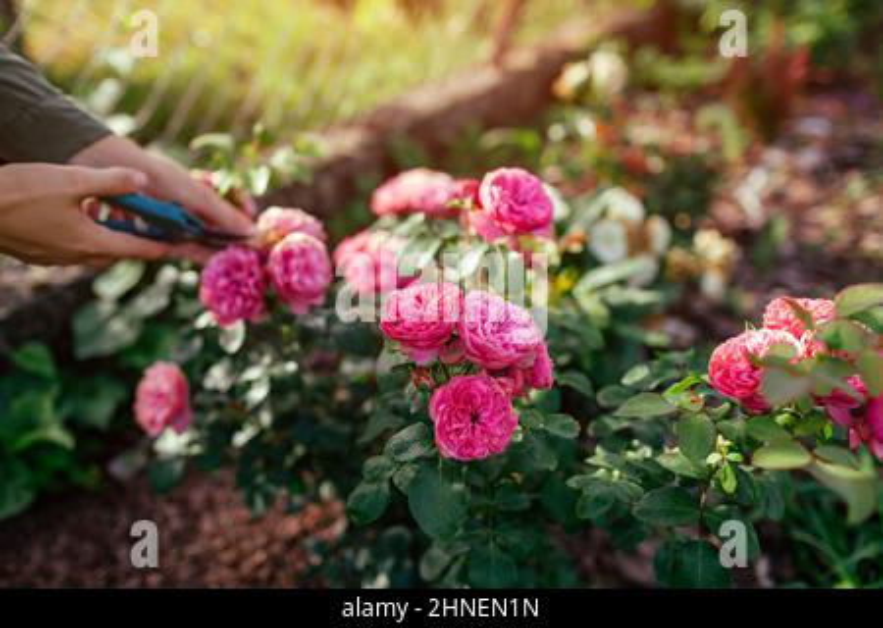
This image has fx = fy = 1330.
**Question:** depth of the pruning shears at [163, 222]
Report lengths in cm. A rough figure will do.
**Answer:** 118 cm.

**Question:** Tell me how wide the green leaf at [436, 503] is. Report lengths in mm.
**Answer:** 40 mm.

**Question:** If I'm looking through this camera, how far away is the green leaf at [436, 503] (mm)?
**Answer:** 1000 mm.

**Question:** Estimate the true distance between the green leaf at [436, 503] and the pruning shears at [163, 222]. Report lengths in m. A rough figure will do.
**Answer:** 0.38 m.

